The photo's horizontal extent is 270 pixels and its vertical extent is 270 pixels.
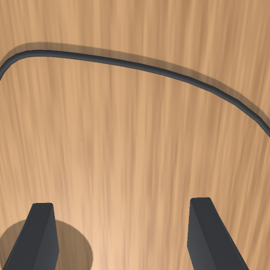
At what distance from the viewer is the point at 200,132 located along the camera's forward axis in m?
0.24

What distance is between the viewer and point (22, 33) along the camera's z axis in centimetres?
20.4

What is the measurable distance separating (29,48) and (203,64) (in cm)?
12.3

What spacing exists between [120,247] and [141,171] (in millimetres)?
84

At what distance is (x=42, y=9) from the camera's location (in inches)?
7.83

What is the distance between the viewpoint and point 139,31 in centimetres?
20.6

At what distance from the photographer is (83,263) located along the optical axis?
290 mm

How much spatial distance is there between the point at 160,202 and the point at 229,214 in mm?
62

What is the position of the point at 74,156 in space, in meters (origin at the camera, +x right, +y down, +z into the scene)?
(-0.049, 0.018, 0.244)

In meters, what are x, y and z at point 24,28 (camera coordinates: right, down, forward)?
(-0.076, -0.073, 0.203)

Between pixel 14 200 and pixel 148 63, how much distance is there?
0.534 feet

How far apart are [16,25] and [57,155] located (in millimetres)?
101

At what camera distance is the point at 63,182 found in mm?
253

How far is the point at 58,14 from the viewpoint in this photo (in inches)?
7.89

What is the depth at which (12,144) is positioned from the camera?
0.780 feet

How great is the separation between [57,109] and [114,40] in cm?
6.7

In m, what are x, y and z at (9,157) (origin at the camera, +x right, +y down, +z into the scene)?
(-0.102, 0.018, 0.242)

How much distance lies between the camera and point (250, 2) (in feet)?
0.66
